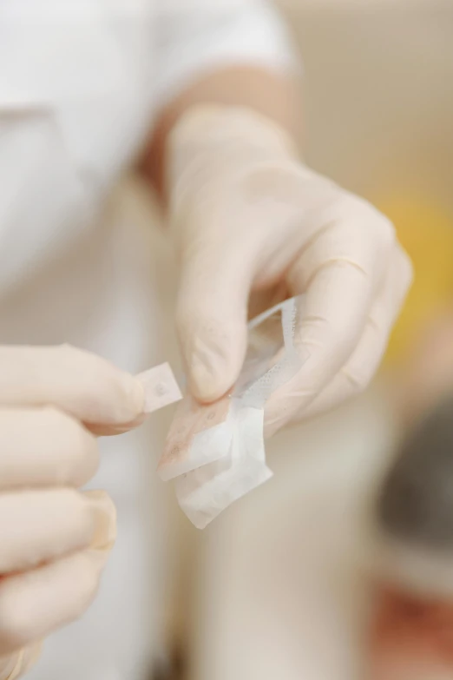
range to the spot at (250, 447) (inches) ... 11.0
camera-to-white latex glove at (273, 260) distance (inches) ... 13.5
the translucent plastic film at (233, 421) distance to camera (inches) ... 11.2
Distance (the spot at (250, 447), the white latex glove at (273, 260)) (inches) ... 3.6
measured depth of the spot at (47, 541) (inches) ... 11.0
